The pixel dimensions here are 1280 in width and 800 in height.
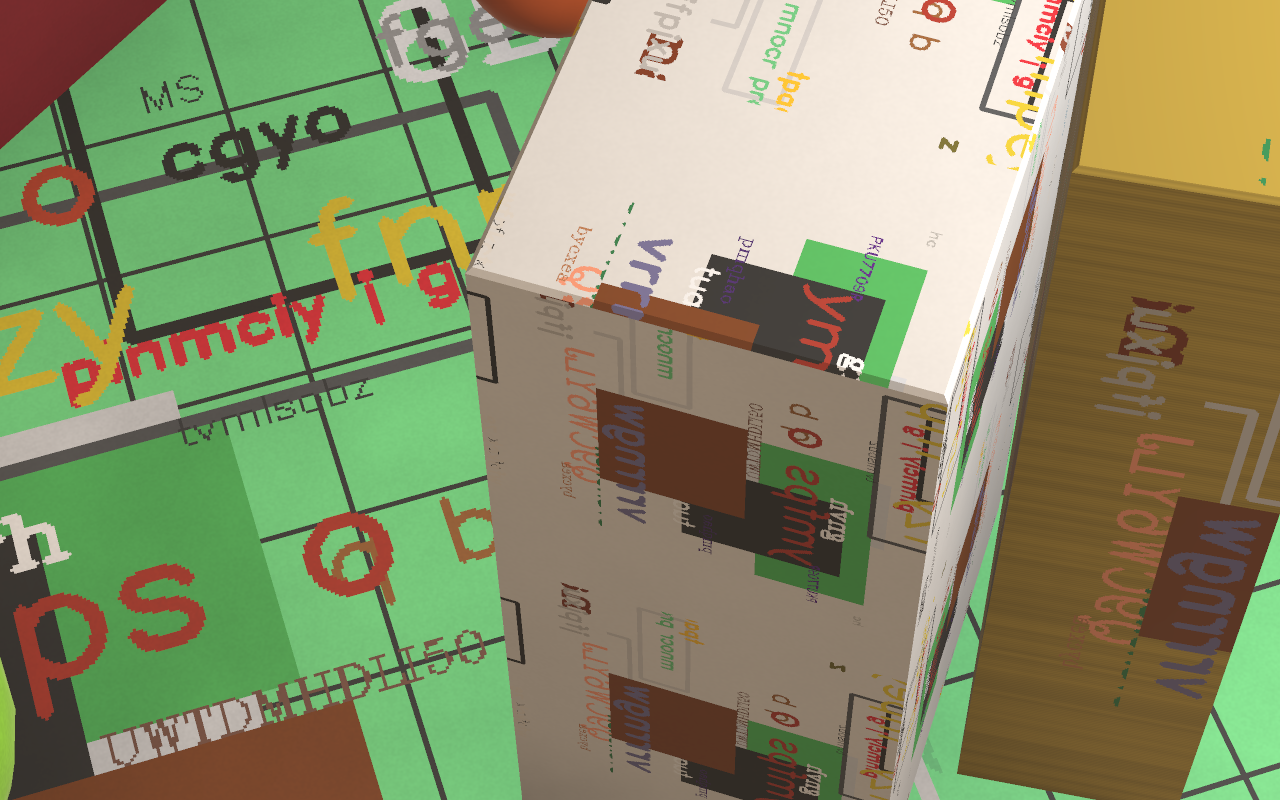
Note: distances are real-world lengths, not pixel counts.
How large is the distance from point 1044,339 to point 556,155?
7.4cm

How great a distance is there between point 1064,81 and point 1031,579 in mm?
87

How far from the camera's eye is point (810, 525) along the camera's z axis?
402 mm

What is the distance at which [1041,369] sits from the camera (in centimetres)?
40.7

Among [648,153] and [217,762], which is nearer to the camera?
[648,153]

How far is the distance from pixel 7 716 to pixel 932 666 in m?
0.16

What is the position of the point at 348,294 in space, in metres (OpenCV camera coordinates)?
(-0.060, -0.022, 0.581)

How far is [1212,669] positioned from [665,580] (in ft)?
0.33

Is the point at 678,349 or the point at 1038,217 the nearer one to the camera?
the point at 678,349

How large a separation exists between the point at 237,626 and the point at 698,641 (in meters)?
0.13

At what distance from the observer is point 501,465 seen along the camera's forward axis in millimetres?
417

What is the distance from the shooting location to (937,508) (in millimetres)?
396

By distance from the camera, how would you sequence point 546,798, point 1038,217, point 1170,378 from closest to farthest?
point 1170,378
point 1038,217
point 546,798

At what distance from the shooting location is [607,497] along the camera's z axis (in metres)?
0.41

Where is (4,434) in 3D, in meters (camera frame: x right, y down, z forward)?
(-0.126, 0.007, 0.564)

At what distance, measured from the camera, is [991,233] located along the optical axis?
0.38m

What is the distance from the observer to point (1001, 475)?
0.53 m

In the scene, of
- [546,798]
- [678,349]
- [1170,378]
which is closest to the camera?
[678,349]

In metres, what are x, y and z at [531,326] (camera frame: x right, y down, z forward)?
(-0.015, -0.010, 0.383)

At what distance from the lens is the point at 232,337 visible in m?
0.58

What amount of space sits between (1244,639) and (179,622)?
0.660 feet

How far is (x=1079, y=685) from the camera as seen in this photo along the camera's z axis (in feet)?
1.58
